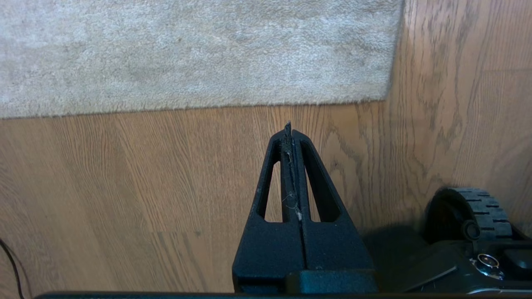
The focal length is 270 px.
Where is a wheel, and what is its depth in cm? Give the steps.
Pixel: (459, 204)
Opposite edges: (425, 215), (505, 212)
Size in pixels = √((505 − 425)² + (215 − 212)²) = 80 px
True size ≈ 15.1 cm
Distance = focal length × true size / size in pixels = 270 × 15.1 / 80 = 51.0 cm
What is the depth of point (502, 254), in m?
0.35
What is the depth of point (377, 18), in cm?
41.8
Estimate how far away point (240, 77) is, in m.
0.45
